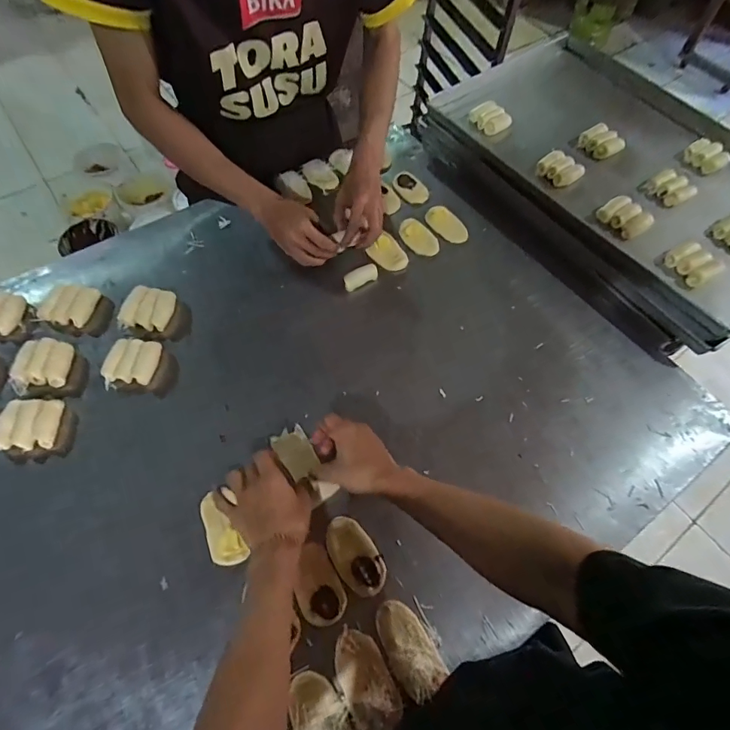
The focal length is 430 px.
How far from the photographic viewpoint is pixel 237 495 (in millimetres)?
510

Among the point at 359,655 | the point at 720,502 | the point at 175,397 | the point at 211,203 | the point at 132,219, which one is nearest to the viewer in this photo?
the point at 359,655

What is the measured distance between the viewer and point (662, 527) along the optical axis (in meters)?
1.352

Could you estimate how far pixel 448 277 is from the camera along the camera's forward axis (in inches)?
29.89

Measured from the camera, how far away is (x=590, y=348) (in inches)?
27.24

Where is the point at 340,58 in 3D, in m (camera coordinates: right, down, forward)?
(-0.044, -0.546, 0.757)

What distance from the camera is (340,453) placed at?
1.764 feet

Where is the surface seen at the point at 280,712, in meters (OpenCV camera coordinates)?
(-0.068, 0.277, 0.340)

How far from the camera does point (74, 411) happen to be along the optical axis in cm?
62.7

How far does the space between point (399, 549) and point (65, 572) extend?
424 mm

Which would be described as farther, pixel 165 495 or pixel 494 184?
pixel 494 184

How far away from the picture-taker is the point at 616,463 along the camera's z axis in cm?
61.1

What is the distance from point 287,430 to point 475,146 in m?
0.660

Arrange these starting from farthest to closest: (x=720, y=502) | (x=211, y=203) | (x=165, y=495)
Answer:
(x=720, y=502), (x=211, y=203), (x=165, y=495)

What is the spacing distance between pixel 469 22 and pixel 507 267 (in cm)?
134.1

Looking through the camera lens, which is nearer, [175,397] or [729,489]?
[175,397]

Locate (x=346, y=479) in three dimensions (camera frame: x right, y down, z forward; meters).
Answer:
(-0.023, 0.141, 0.524)

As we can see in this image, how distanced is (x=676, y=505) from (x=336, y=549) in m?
1.376

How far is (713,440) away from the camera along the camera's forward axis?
2.053ft

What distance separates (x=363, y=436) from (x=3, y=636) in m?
0.483

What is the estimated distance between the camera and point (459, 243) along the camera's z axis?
79.1cm

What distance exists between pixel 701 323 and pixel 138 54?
0.924 metres

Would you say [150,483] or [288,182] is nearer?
[150,483]
